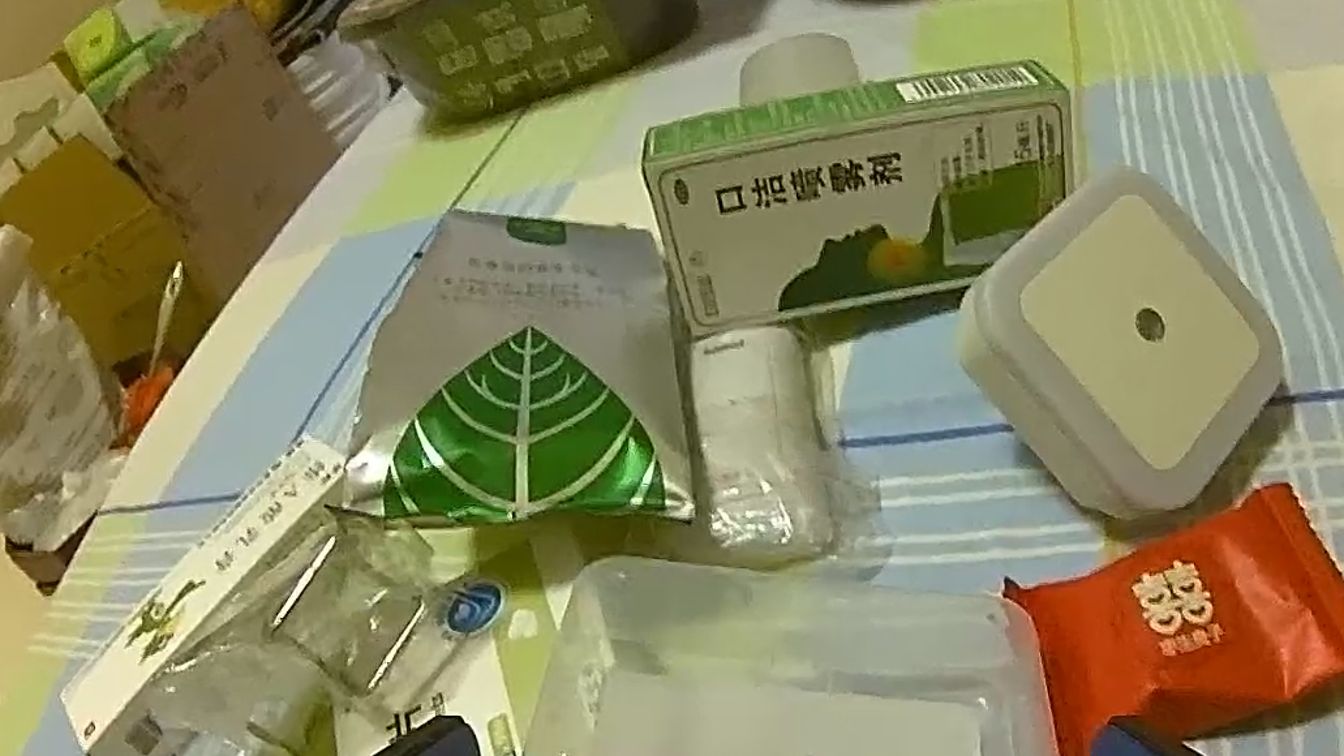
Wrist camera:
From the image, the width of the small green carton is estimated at 2.4 in.
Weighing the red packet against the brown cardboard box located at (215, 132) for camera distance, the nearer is the red packet.
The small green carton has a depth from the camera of 9.7 in.
